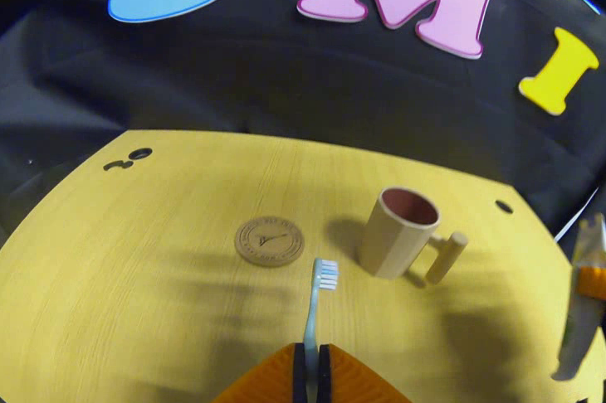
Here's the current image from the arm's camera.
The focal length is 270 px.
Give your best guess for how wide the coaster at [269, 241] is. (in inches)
Roughly 3.7 inches.
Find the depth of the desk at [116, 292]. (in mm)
Roughly 243 millimetres.
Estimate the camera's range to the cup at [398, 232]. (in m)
Roughly 0.273 metres.
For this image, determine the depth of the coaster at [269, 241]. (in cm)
Roughly 34.9 centimetres.
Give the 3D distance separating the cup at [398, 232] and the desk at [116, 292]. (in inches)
Roughly 13.2 inches.
